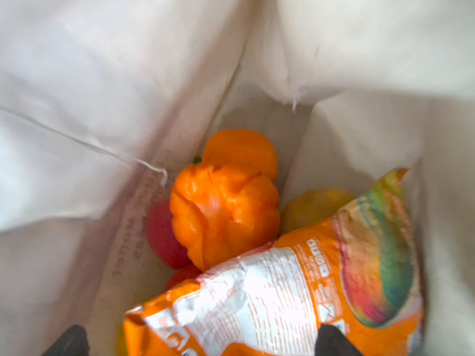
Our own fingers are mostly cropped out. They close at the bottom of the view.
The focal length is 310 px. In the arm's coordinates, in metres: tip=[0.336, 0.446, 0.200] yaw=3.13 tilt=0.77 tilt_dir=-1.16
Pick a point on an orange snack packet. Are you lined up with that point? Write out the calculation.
Orange snack packet: pixel (275, 312)
Where the gripper would land if lowered vertically: (243, 306)
Error right in the image ≈ 0.015 m
Error up in the image ≈ -0.002 m
Image right, in the arm's axes = (cos(yaw), sin(yaw)) = (cos(3.13), sin(3.13)) = (-1.000, 0.012)
Image up, in the arm's axes = (-sin(yaw), cos(yaw)) = (-0.012, -1.000)
Move = error right × image right + error up × image up = 0.015 × (-1.000, 0.012) + (-0.002) × (-0.012, -1.000) = (-0.015, 0.002) m
Goal = tip + move = (0.336, 0.446) + (-0.015, 0.002) = (0.321, 0.448) m
Distance to move = √((-0.015)² + 0.002²) = 0.015 m
Lined up (within 0.02 m)? 0.015 < 0.02, so yes
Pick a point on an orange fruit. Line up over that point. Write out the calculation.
Orange fruit: pixel (224, 212)
Where the gripper would land if lowered vertically: (243, 306)
Error right in the image ≈ -0.016 m
Error up in the image ≈ 0.045 m
Image right, in the arm's axes = (cos(yaw), sin(yaw)) = (cos(3.13), sin(3.13)) = (-1.000, 0.012)
Image up, in the arm's axes = (-sin(yaw), cos(yaw)) = (-0.012, -1.000)
Move = error right × image right + error up × image up = -0.016 × (-1.000, 0.012) + 0.045 × (-0.012, -1.000) = (0.015, -0.045) m
Goal = tip + move = (0.336, 0.446) + (0.015, -0.045) = (0.351, 0.401) m
Distance to move = √(0.015² + (-0.045)²) = 0.047 m
Lined up before moving (within 0.02 m)? 0.047 ≥ 0.02, so no
